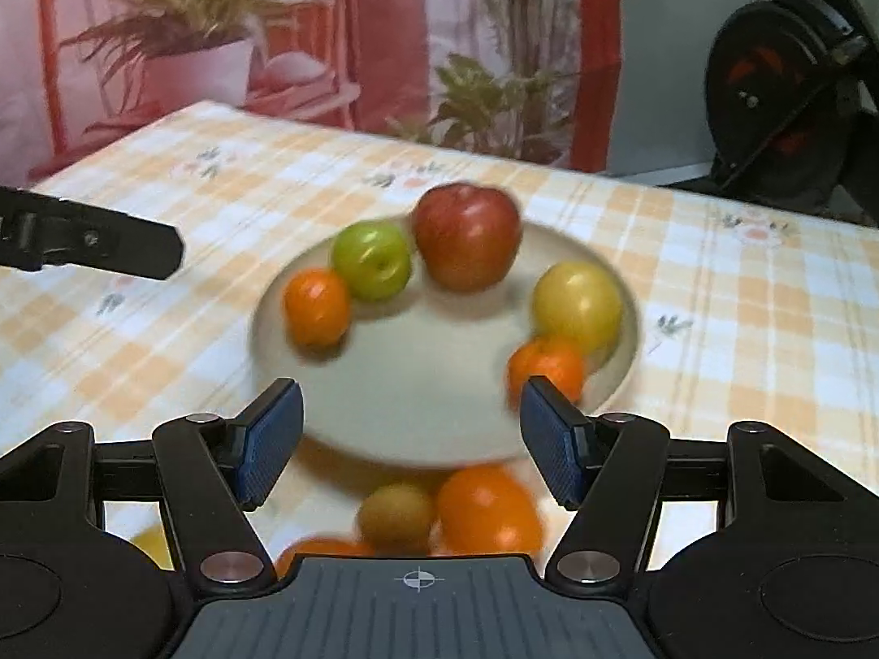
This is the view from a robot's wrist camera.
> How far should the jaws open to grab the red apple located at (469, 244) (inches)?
Approximately 2.3 inches.
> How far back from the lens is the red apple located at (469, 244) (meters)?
Approximately 0.312 meters.
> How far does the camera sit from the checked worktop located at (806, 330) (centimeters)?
Approximately 29.8 centimeters.
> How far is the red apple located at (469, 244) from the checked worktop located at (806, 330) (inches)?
Approximately 8.2 inches.
